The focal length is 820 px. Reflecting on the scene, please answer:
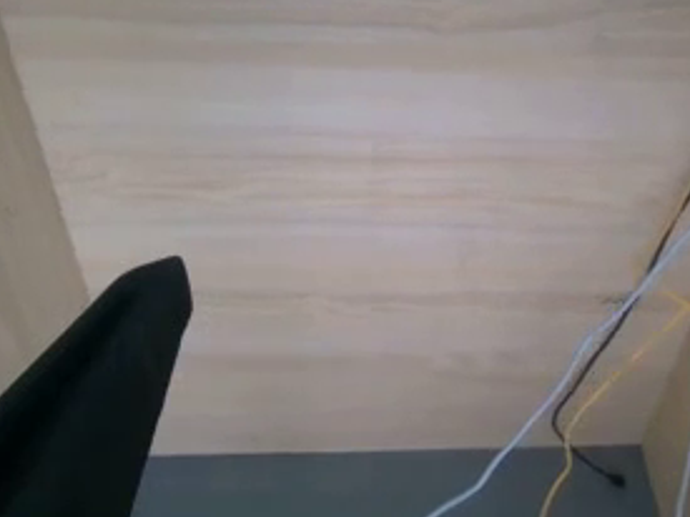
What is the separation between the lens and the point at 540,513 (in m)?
1.117

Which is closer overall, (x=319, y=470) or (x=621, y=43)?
(x=621, y=43)

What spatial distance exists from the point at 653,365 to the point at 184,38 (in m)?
0.706

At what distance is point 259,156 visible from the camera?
34.08 inches

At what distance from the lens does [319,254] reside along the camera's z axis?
951 mm

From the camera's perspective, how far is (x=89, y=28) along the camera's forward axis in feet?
2.548

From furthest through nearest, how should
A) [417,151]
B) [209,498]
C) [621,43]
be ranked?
[209,498]
[417,151]
[621,43]

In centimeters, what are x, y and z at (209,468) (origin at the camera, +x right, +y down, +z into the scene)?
(-18.9, 29.8, 118.3)

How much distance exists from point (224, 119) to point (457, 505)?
0.624 meters

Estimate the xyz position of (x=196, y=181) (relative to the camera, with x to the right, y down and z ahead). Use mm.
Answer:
(-149, -75, 885)

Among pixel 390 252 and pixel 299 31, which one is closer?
pixel 299 31

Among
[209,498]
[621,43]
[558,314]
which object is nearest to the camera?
[621,43]

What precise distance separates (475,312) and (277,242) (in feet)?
0.842

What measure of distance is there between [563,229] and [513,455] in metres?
0.410

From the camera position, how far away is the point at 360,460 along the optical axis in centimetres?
118.2

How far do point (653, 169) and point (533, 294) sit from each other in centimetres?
21.4

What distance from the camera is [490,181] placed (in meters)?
0.878

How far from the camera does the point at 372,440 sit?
1188 millimetres

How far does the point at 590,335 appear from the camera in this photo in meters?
1.030

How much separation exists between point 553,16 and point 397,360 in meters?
0.488

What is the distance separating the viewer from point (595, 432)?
3.849 feet

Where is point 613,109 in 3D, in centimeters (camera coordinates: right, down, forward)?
(26.5, -14.7, 81.4)

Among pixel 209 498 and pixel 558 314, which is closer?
pixel 558 314
